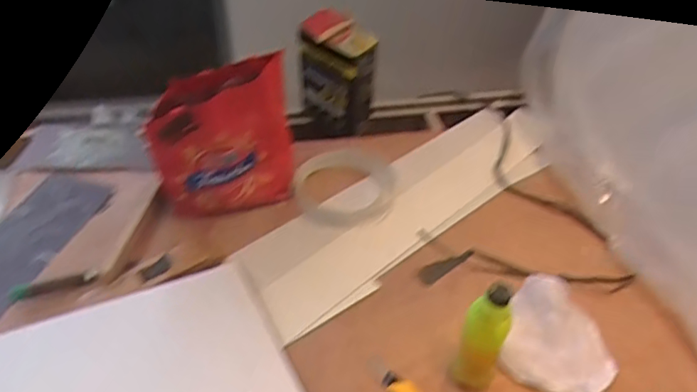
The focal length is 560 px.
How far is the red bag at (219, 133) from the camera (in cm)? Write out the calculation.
Opposite edges: (218, 67), (218, 214)
True span ≈ 27.3 cm
Span in pixels = 214 - 67 = 147 px
Depth = focal length · true span / span in pixels = 560 · 27.3 / 147 = 104.0 cm
